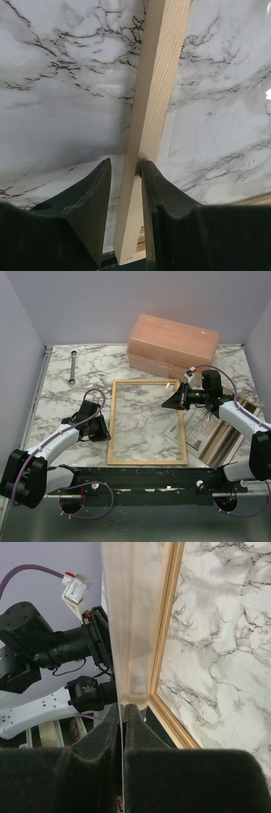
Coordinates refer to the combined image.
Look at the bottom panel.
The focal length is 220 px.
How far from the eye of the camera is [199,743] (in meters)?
0.36

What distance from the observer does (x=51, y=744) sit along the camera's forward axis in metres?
2.70

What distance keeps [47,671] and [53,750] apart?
845 millimetres

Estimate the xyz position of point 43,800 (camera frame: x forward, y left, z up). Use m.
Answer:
(0.029, 0.012, -0.016)

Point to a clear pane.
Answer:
(133, 616)

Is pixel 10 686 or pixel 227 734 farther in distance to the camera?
pixel 10 686

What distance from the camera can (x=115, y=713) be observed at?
0.386ft

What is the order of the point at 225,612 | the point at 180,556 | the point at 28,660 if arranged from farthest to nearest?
the point at 28,660 > the point at 180,556 > the point at 225,612

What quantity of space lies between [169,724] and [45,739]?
2672 mm

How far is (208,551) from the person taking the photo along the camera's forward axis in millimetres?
277

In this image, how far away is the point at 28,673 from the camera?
39.0cm

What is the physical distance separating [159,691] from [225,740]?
0.569ft

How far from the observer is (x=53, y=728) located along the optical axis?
2.80 metres

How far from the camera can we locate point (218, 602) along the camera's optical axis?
27.5 centimetres

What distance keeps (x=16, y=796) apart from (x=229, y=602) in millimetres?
284

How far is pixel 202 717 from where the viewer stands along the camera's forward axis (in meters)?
0.34

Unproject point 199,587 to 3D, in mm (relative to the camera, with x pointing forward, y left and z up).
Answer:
(301, -87, 122)

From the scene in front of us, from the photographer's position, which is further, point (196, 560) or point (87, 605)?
point (87, 605)
